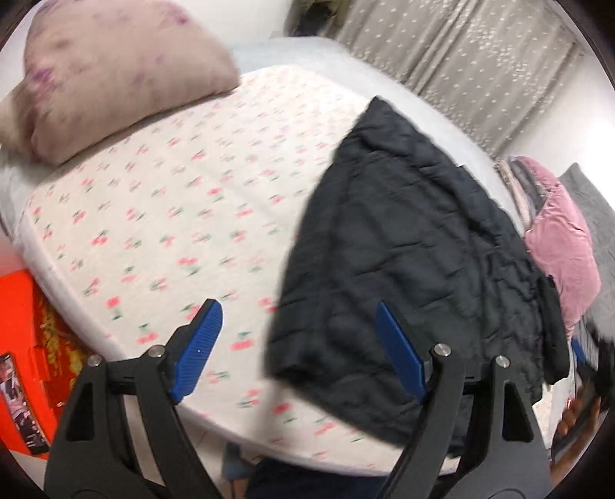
**Question:** Judging by depth only, is the cherry-print sheet at (154, 230) nearer to the viewer than the spot at (443, 282)? Answer yes or no.
**Answer:** yes

**Question:** For my depth test, please say which of the spot at (397, 426) and the jacket at (404, 250) is the farther object.
**Answer:** the jacket at (404, 250)

**Question:** checking depth order, the spot at (477, 154) or the spot at (411, 88) nearer the camera?
**Answer:** the spot at (477, 154)

**Question:** Measure the cherry-print sheet at (154, 230) to the jacket at (404, 250), straight line.
**Answer:** 25.3 cm

**Question:** Estimate the real-world distance between the spot at (387, 146) and the spot at (298, 65).
**Answer:** 46.6 cm

